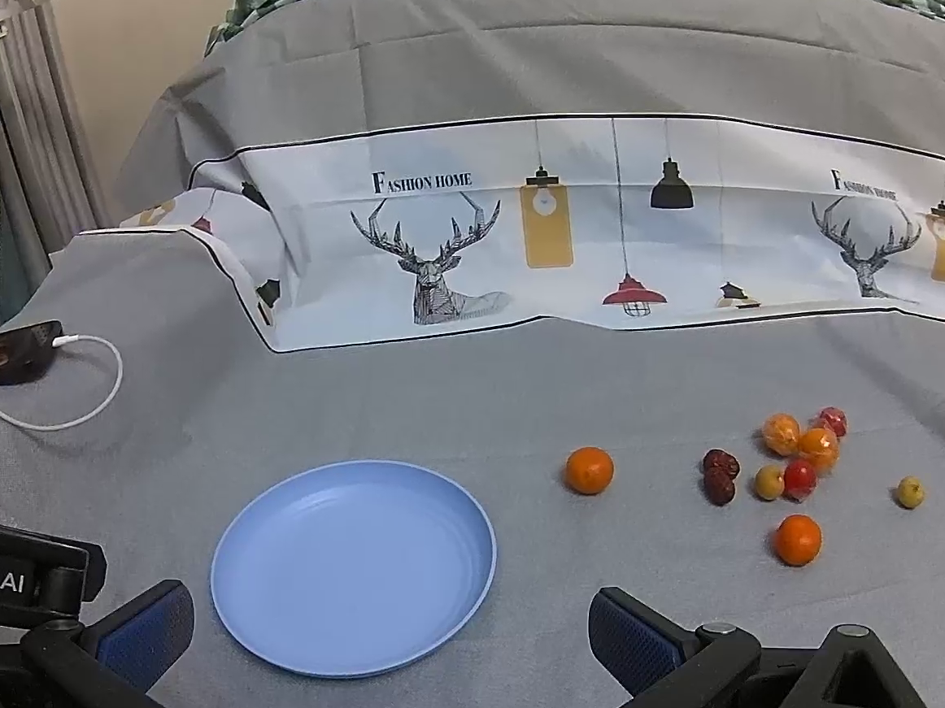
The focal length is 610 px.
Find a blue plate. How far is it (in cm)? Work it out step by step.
Location: (350, 570)
Endpoints: (211, 569), (494, 569)
Span in pixels = 494 - 211 = 283 px
Actual span: about 19.4 cm
Distance from the camera = focal length * actual span / span in pixels = 610 * 19.4 / 283 = 41.8 cm
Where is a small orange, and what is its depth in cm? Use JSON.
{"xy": [797, 540], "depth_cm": 35.5}
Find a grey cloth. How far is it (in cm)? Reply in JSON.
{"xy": [215, 416], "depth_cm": 56.6}
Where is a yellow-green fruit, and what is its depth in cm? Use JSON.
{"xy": [910, 492], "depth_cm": 36.4}
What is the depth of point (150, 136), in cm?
77.1
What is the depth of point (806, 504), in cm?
40.1
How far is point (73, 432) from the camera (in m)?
0.413
